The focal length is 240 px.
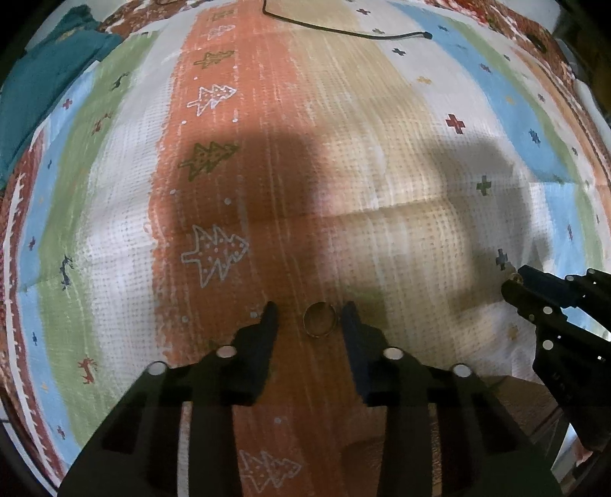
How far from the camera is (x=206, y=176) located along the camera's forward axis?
0.130 metres

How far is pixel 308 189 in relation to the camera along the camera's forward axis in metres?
0.132

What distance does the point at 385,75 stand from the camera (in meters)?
0.156

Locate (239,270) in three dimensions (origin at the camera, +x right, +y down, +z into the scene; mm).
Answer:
(-38, 10, 123)

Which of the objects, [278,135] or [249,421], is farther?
[278,135]

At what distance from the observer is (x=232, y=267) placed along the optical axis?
0.403 ft

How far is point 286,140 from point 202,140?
2.34 inches

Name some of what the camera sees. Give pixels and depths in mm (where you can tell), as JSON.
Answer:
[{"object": "ring", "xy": [320, 325]}, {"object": "teal cloth", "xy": [41, 88]}, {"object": "striped cloth", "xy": [382, 191], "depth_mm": 134}, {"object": "thin black cable", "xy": [344, 33]}]

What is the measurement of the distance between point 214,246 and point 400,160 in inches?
4.99

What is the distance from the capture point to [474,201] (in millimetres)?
133

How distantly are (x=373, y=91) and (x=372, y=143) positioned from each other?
0.059 metres

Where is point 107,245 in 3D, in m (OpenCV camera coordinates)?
(-0.140, -0.005, 0.117)

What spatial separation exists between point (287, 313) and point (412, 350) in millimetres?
75

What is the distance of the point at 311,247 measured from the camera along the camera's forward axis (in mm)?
127

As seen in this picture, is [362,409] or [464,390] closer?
[464,390]

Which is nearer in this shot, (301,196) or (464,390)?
(464,390)

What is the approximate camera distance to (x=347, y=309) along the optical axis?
0.353 ft

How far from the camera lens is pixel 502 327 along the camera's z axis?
11.9 cm
